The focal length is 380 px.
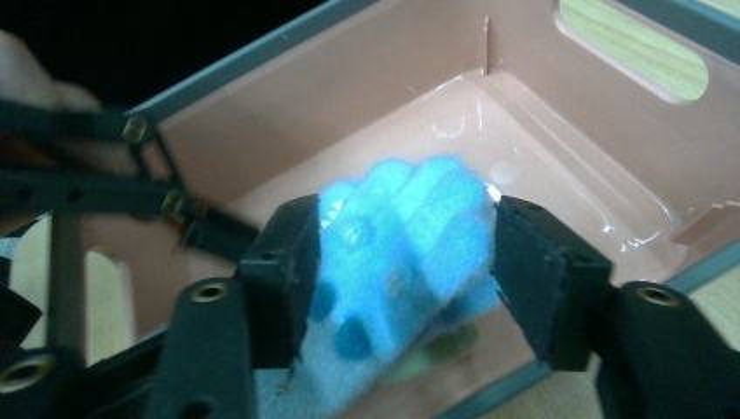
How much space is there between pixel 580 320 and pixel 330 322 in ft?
0.267

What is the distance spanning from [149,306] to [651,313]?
205mm

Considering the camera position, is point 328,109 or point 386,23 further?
point 328,109

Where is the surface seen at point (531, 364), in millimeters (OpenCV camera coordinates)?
(34, 33, 80)

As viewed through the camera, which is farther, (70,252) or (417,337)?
(70,252)

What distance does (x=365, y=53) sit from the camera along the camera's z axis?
22.1 centimetres

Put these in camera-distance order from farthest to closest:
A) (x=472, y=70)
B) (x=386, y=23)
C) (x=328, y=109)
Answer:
(x=472, y=70) > (x=328, y=109) > (x=386, y=23)

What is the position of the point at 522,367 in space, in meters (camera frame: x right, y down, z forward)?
(0.034, 0.035, 0.083)

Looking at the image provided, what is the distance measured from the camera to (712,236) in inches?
6.23

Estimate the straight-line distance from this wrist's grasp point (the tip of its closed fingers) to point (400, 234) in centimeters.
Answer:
3.0

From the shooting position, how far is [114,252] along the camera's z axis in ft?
0.622

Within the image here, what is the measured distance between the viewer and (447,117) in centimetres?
24.8

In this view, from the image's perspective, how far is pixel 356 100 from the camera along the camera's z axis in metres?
0.242

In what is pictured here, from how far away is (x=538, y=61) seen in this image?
0.727 feet

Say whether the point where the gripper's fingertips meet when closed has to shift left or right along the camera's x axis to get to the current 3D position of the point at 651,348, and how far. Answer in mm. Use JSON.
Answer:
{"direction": "right", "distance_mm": 33}

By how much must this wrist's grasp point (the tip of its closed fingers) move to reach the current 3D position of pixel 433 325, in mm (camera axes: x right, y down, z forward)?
(13, 34, 19)

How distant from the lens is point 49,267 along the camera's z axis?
154 mm

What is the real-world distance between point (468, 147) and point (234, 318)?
0.650ft

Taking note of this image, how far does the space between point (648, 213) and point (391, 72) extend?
161 millimetres

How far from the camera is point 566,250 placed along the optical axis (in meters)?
0.073

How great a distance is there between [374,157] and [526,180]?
93 millimetres

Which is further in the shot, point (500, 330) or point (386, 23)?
point (386, 23)

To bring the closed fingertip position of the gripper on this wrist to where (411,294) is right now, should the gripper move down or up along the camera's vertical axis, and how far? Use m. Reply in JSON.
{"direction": "down", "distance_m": 0.023}

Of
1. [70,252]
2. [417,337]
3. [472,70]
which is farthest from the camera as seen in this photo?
[472,70]

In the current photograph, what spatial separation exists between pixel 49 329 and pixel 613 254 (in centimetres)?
24.1

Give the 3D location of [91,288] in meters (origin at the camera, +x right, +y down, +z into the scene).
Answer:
(-0.126, 0.036, 0.171)

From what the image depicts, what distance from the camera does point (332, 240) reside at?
0.150 metres
